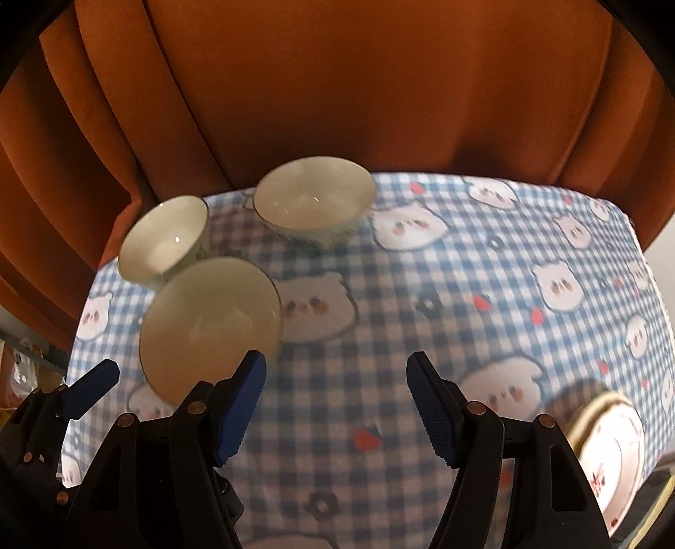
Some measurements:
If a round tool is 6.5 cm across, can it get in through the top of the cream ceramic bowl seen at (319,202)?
Yes
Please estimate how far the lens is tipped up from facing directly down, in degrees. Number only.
34
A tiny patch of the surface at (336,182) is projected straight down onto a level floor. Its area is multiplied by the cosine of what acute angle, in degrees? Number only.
52
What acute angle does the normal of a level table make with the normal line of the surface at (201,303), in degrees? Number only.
56
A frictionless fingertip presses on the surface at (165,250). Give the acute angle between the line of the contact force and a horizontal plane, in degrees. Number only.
42
